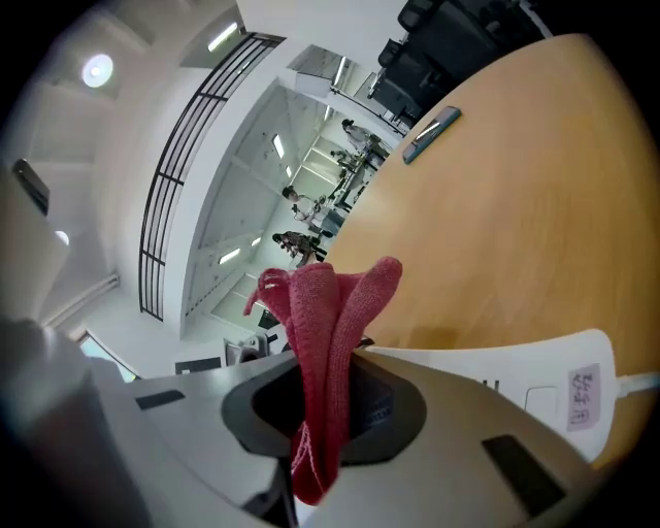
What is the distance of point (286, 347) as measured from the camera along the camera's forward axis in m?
0.162

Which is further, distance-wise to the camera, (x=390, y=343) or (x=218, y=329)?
(x=218, y=329)

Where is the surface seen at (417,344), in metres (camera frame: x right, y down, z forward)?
(0.083, 0.068, 0.123)

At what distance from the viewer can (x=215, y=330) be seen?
3.650 meters

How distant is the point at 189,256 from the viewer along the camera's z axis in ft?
7.203

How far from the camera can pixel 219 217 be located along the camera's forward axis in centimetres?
292.3

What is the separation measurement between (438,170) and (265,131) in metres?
3.938

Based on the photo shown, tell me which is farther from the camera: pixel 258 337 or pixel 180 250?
pixel 180 250

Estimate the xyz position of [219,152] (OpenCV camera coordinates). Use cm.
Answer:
(-156.6, -173.2, 169.6)

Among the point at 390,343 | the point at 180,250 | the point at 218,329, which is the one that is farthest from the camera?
the point at 218,329

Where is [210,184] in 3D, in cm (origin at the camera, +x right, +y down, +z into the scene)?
(-173.1, -129.7, 185.9)

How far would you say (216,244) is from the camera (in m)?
3.281

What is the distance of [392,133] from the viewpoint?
70.17 inches

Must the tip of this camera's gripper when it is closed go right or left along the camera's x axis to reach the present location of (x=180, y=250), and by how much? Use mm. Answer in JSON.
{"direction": "left", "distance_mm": 2483}

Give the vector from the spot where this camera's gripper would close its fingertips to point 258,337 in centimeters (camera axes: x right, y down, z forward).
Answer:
(-7.2, 2.6, 6.0)

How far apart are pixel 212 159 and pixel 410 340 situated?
2911 mm

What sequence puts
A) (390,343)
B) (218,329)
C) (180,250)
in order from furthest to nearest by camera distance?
(218,329) > (180,250) > (390,343)

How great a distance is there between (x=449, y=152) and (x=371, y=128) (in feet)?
8.888

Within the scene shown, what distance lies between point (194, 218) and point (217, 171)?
805 millimetres

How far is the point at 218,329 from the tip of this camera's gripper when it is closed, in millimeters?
4996

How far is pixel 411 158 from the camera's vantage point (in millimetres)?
270

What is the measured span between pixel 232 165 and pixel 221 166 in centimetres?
64.4

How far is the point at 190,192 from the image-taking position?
181.2 cm

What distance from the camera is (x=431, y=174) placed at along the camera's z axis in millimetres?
199

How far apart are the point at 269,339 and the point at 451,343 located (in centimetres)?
18.1
